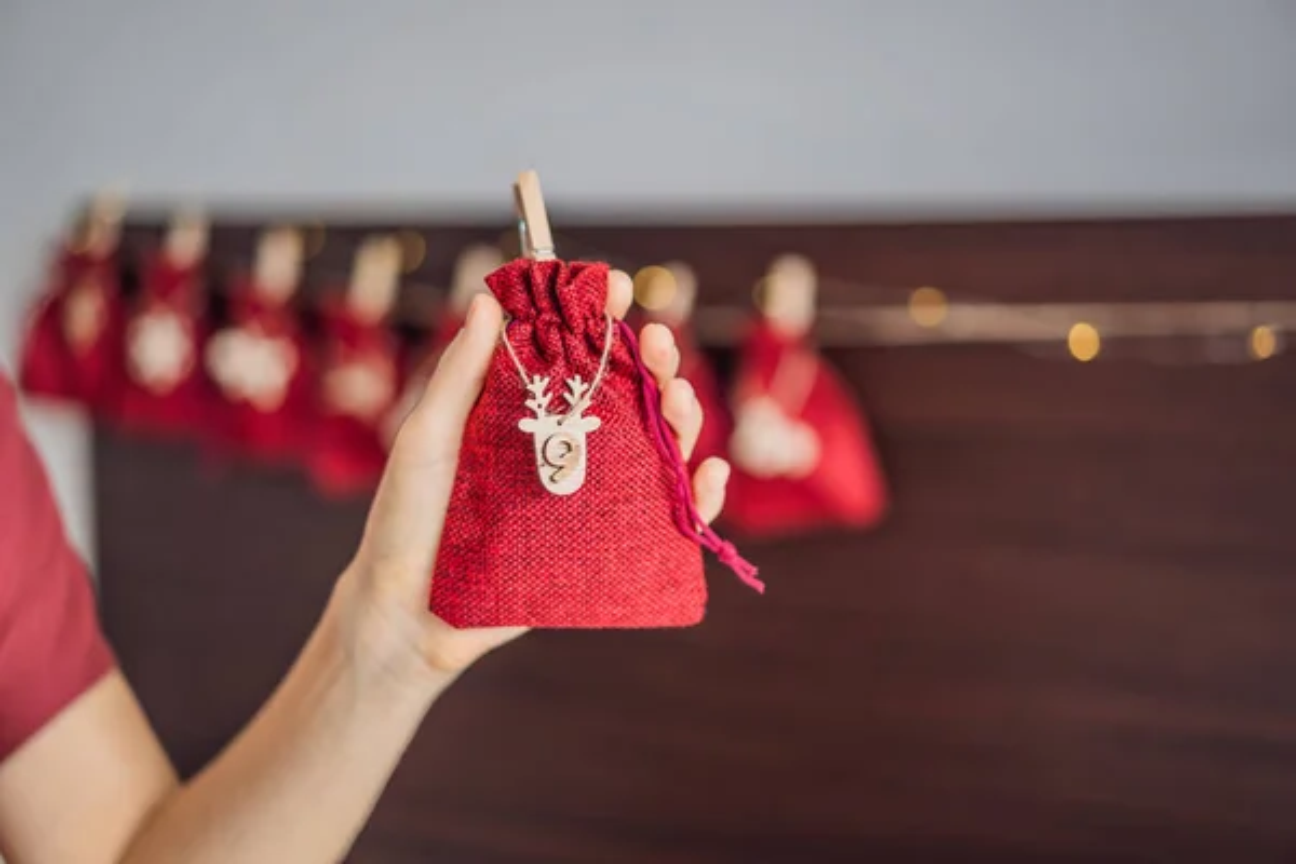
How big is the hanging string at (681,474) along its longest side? 4.3 in.
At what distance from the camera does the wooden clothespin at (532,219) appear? 26.6 in.
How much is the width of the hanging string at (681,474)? 0.2 in.
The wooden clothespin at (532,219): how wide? 0.4 in.
